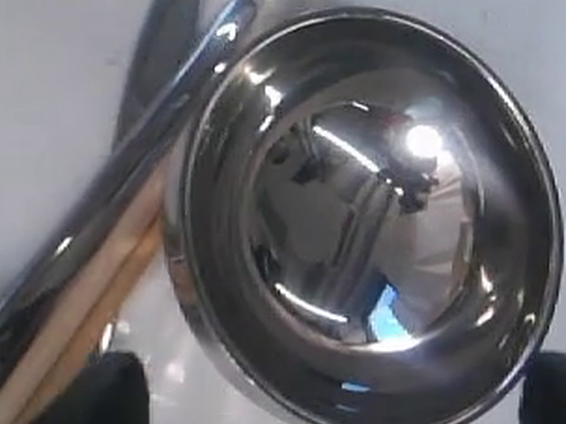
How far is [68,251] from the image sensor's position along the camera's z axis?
0.263 m

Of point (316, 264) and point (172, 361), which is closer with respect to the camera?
point (316, 264)

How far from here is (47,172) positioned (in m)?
0.272

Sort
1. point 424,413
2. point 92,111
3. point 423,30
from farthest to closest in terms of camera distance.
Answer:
point 92,111 > point 423,30 > point 424,413

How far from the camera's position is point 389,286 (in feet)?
0.858

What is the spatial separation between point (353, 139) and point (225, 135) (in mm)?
42

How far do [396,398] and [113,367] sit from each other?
5.77 inches

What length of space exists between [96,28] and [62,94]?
0.082 feet

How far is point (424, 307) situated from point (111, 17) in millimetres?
133

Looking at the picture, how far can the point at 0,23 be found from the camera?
27.7 cm

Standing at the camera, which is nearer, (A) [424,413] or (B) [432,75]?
(A) [424,413]

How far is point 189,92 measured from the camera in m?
0.290

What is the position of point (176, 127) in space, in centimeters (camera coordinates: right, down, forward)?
(-3.3, -2.6, 28.5)

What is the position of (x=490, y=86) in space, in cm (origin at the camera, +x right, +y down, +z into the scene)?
(6.1, -3.7, 26.7)

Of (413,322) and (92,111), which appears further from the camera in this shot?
(92,111)

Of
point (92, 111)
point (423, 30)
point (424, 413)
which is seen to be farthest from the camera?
point (92, 111)

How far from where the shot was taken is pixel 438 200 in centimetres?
26.8

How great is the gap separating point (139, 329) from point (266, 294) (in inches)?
2.03

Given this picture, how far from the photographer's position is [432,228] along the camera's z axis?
10.52 inches

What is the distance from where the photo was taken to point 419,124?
0.265m

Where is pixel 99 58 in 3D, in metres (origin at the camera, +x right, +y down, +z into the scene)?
(-0.057, -0.048, 0.287)

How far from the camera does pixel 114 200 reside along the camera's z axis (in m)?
0.271
